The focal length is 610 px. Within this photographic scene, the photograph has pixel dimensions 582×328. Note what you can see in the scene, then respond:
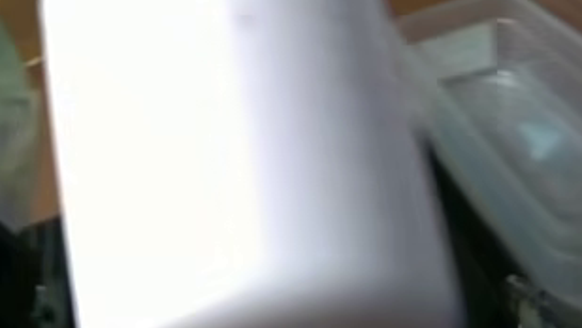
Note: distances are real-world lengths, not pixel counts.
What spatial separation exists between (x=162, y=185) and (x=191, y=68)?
0.065 feet

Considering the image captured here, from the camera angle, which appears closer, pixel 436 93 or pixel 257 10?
pixel 257 10

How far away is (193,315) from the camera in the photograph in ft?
0.278

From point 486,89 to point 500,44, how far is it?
50 millimetres

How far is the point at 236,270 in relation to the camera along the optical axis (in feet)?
0.281

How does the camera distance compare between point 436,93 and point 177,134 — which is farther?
point 436,93

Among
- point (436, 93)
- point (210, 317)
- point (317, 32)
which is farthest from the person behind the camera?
point (436, 93)

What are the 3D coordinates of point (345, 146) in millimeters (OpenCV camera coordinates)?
(8, -3, 98)

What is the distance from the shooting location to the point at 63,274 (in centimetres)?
49.8

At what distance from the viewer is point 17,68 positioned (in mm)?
831

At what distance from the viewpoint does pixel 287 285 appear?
86 mm

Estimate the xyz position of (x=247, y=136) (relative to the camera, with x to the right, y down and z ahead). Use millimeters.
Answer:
(-7, -4, 94)

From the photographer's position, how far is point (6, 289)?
434 millimetres

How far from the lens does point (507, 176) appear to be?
463 millimetres

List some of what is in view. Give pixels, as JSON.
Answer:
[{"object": "clear tub", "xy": [573, 153]}]

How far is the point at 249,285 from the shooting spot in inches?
3.35

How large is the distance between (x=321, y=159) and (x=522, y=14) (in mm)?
601

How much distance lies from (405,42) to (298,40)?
56.6 centimetres
